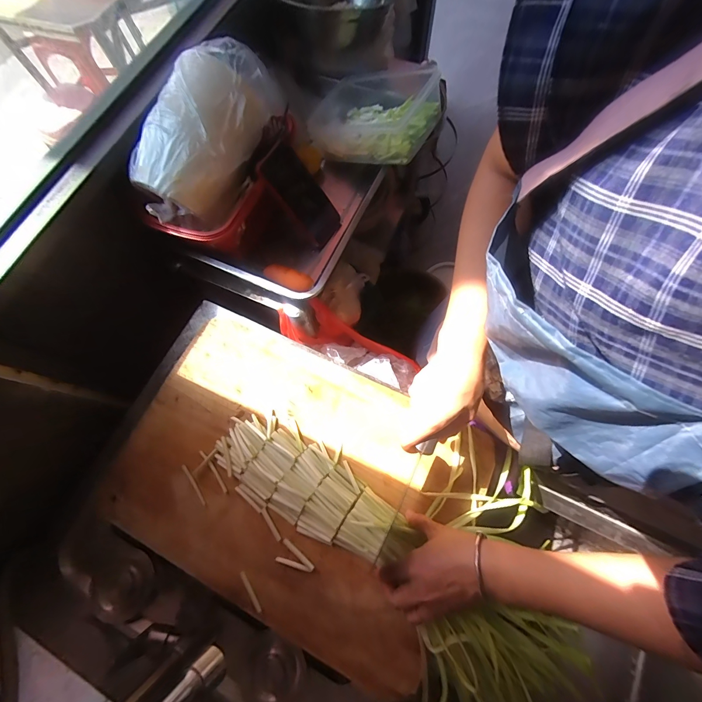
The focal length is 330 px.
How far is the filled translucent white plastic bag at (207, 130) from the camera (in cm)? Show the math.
Edges: (251, 49), (158, 219)
True size: about 28.6 cm
Size in pixels = sqrt((251 - 158)^2 + (219 - 49)^2) = 194 px
Depth = focal length * true size / size in pixels = 330 * 28.6 / 194 = 48.6 cm
